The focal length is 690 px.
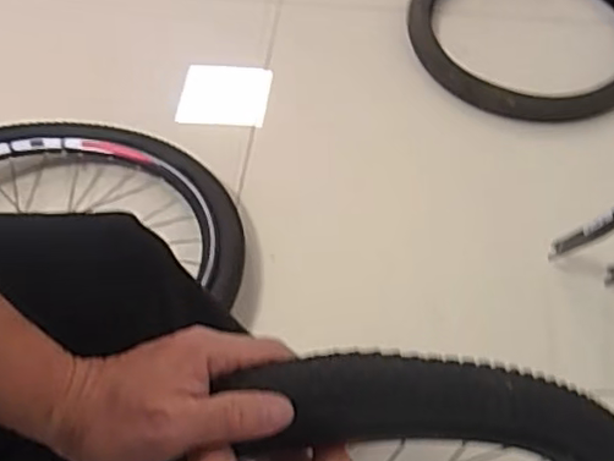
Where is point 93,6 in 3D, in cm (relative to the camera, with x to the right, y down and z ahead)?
(-40.5, -44.1, 148.5)

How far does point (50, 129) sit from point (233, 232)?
329 mm

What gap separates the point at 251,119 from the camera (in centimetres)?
146.9

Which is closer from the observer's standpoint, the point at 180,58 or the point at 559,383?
the point at 559,383

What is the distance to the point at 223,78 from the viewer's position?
5.076ft

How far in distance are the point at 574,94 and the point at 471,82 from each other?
7.25 inches

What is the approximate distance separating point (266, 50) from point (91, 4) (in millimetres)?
349

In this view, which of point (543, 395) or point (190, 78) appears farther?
point (190, 78)

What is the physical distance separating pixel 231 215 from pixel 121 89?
59.8cm

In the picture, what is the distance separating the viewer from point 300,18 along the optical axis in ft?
4.584

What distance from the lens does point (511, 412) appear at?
1.406 ft

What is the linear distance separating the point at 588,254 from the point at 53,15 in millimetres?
1189

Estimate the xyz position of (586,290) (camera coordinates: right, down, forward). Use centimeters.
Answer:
(41.1, 8.9, 96.6)

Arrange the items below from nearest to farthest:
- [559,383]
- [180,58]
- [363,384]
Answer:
[363,384], [559,383], [180,58]

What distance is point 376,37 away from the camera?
1327mm

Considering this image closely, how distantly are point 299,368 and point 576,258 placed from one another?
695 millimetres

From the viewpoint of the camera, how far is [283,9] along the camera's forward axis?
4.625 ft

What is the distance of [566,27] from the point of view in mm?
1256

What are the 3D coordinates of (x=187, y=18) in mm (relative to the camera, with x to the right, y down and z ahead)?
(-226, -421, 1462)

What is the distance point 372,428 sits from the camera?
0.419m

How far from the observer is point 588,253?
97.7cm

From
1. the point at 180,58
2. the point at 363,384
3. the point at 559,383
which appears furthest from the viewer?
the point at 180,58
